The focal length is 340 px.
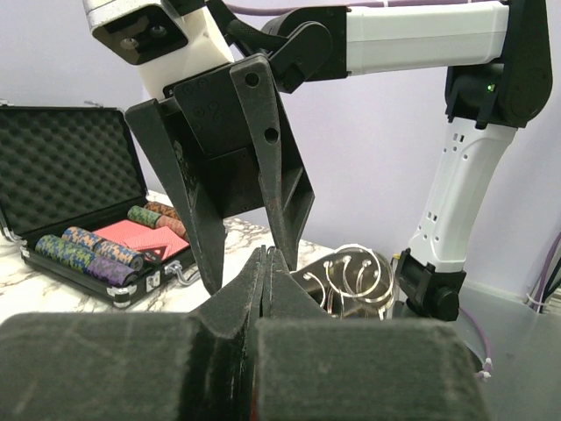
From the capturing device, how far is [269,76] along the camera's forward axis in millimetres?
190

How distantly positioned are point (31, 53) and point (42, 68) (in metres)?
0.032

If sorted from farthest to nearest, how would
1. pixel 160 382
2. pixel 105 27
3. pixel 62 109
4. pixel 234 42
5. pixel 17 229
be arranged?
pixel 62 109, pixel 17 229, pixel 234 42, pixel 105 27, pixel 160 382

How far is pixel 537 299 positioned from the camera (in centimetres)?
70.3

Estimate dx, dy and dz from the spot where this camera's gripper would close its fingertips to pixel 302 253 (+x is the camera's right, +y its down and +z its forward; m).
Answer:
(0.050, 0.067, 0.606)

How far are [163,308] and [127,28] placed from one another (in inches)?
16.39

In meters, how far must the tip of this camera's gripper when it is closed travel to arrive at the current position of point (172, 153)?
0.099

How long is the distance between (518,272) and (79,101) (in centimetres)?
102.2

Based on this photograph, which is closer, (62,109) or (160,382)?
(160,382)

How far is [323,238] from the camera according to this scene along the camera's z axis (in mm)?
861

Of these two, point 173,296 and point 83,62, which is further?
point 83,62

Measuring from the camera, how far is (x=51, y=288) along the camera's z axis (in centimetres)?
50.0

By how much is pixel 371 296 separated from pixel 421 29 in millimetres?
280

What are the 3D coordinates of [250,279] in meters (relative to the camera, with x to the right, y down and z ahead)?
(-0.010, 0.020, 0.107)

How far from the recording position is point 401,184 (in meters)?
0.764

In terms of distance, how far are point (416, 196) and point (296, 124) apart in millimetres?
317

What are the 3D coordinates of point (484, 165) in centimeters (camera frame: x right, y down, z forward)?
(23.6, -5.8, 39.9)

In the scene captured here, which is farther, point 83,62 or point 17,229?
point 83,62

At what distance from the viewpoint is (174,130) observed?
216 mm

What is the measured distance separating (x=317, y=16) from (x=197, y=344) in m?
0.295

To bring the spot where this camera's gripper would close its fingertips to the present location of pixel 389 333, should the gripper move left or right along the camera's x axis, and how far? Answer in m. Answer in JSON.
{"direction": "right", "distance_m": 0.017}

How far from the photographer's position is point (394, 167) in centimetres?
75.8

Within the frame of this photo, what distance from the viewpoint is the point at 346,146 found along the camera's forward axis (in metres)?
0.776

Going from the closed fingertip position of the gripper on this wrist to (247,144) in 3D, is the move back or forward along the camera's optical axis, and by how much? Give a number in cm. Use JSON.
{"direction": "forward", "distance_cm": 7.8}

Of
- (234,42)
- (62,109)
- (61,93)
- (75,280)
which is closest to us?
(234,42)

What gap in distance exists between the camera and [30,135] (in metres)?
0.567

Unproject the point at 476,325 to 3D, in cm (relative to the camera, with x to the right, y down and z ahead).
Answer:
(34.4, 19.7, 60.4)
